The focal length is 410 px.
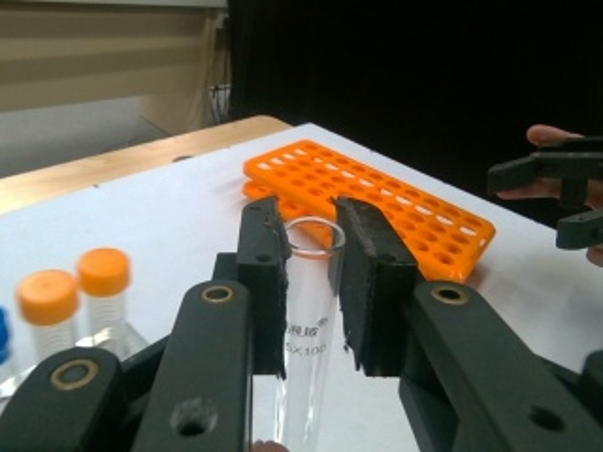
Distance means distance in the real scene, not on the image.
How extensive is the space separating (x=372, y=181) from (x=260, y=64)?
120.0 centimetres

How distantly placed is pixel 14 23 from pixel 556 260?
1.568 m

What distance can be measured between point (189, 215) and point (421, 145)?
974 millimetres

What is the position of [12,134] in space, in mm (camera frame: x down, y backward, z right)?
(-428, -1787, -1351)

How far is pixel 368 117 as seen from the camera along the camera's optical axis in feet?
4.380

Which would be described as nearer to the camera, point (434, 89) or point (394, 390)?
point (394, 390)

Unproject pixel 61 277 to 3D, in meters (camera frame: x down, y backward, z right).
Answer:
(0.020, -0.150, -0.093)

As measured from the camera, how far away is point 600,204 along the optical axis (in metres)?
0.362

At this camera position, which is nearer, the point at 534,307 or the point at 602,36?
the point at 534,307

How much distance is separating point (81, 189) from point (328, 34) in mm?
1123

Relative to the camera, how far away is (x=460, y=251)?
14.78 inches

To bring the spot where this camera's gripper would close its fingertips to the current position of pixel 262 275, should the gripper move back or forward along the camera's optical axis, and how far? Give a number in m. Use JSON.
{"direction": "back", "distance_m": 0.034}

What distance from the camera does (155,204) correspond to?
0.426 meters

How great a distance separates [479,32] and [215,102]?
121.3 centimetres

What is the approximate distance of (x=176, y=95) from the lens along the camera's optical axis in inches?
76.62

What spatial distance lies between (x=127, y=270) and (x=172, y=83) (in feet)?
5.888

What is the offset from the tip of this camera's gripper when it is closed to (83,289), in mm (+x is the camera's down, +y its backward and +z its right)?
(18, -43, -87)

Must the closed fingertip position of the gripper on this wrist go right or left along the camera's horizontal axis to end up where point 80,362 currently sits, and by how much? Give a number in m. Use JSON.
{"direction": "left", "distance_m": 0.033}

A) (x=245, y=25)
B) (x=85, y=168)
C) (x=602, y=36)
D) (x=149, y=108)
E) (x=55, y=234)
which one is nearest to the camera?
(x=55, y=234)

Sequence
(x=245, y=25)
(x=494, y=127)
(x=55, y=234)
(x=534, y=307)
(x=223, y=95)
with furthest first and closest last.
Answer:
(x=223, y=95)
(x=245, y=25)
(x=494, y=127)
(x=534, y=307)
(x=55, y=234)

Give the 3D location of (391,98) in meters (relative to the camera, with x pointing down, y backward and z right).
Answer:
(-0.385, -1.264, 0.267)

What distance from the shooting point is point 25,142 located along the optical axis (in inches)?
69.44

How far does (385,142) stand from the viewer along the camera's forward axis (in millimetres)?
1319

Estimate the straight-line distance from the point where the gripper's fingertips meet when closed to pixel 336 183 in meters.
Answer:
0.327

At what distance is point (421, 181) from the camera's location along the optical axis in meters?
0.575

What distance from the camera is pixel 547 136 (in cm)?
38.1

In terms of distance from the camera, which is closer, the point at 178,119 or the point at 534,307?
the point at 534,307
